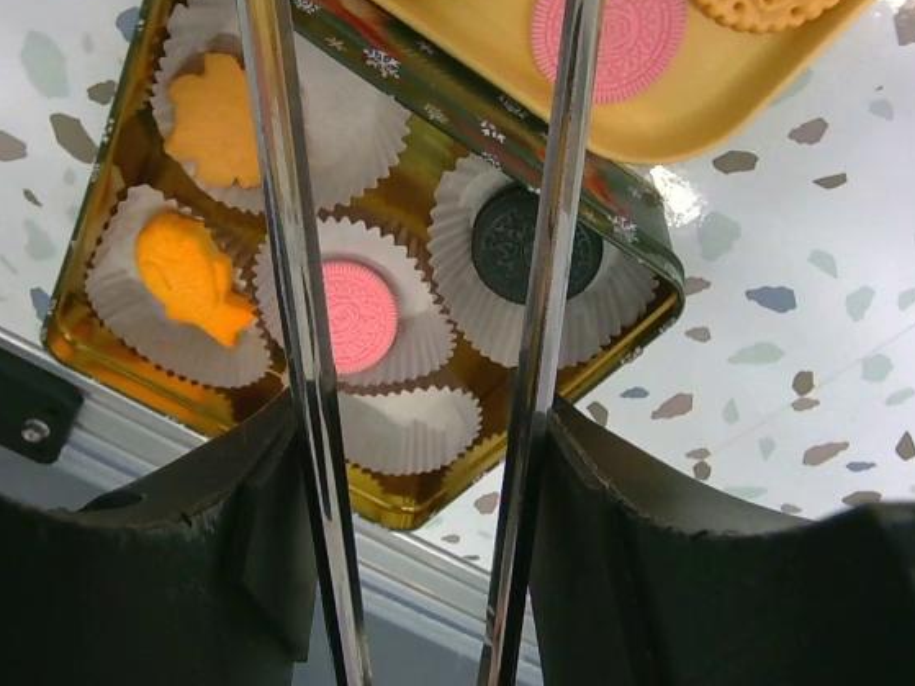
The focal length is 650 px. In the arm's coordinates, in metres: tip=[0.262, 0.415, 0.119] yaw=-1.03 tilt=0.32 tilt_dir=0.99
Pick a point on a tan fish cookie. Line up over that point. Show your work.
Tan fish cookie: at (213, 118)
Where the gripper would land: (459, 217)
Offset right in the image ≈ -0.081 m
Offset up in the image ≈ 0.032 m
Image right, in the arm's axes = (cos(yaw), sin(yaw)) = (cos(-1.03), sin(-1.03)) = (0.515, -0.857)
Image up, in the arm's axes = (-sin(yaw), cos(yaw)) = (0.857, 0.515)
Move = offset right × image right + offset up × image up = -0.081 × (0.515, -0.857) + 0.032 × (0.857, 0.515) = (-0.014, 0.086) m
Goal = tip + move = (0.262, 0.415) + (-0.014, 0.086) = (0.248, 0.501) m
Distance to move = √((-0.014)² + 0.086²) = 0.087 m
Lined up before the move (within 0.02 m)? 0.087 ≥ 0.02, so no
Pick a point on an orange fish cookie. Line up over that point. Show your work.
Orange fish cookie: at (189, 277)
Where the gripper would land: (459, 217)
Offset right in the image ≈ -0.105 m
Offset up in the image ≈ -0.034 m
Image right, in the arm's axes = (cos(yaw), sin(yaw)) = (cos(-1.03), sin(-1.03)) = (0.515, -0.857)
Image up, in the arm's axes = (-sin(yaw), cos(yaw)) = (0.857, 0.515)
Move = offset right × image right + offset up × image up = -0.105 × (0.515, -0.857) + (-0.034) × (0.857, 0.515) = (-0.083, 0.072) m
Goal = tip + move = (0.262, 0.415) + (-0.083, 0.072) = (0.179, 0.487) m
Distance to move = √((-0.083)² + 0.072²) = 0.110 m
Lined up before the move (within 0.02 m)? 0.110 ≥ 0.02, so no
